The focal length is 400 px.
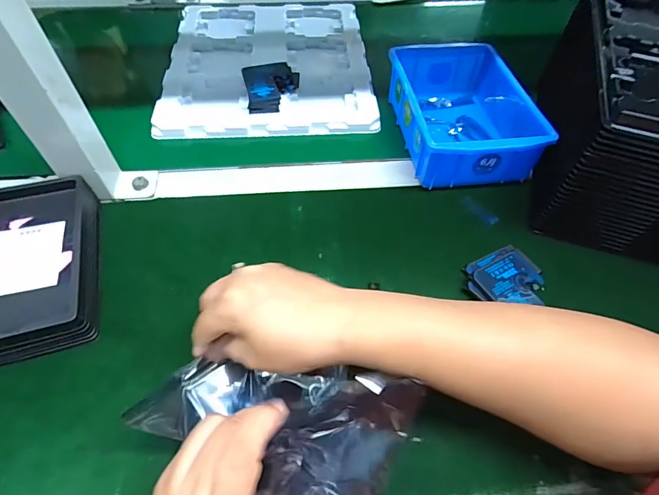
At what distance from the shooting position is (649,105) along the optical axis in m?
0.316

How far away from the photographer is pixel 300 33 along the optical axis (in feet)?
2.093

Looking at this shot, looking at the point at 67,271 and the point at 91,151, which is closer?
the point at 67,271

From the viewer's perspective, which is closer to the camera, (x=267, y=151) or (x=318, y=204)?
(x=318, y=204)

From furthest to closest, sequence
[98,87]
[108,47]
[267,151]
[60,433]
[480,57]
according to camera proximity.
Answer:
[108,47] > [98,87] > [267,151] > [480,57] > [60,433]

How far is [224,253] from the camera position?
0.386 meters

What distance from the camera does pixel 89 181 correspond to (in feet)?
1.280

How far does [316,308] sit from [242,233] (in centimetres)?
19.2

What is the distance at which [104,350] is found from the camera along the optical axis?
0.327 meters

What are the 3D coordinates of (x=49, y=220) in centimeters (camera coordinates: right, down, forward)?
(-26.0, -2.5, 36.9)

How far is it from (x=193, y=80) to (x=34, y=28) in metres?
0.249

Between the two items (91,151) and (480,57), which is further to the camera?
(480,57)

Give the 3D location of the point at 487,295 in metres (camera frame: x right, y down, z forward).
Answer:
(0.136, 0.041, 0.344)

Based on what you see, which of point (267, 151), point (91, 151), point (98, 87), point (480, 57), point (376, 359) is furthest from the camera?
point (98, 87)

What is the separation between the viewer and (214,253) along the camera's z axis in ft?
1.264

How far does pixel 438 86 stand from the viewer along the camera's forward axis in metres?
0.536

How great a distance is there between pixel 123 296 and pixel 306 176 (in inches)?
8.65

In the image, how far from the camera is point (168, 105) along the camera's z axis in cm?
50.4

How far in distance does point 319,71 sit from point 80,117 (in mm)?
327

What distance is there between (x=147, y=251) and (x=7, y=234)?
0.117 metres

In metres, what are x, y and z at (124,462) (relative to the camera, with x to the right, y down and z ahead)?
(-0.142, 0.149, 0.276)

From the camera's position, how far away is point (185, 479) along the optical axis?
0.205 m

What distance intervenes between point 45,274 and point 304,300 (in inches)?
9.61
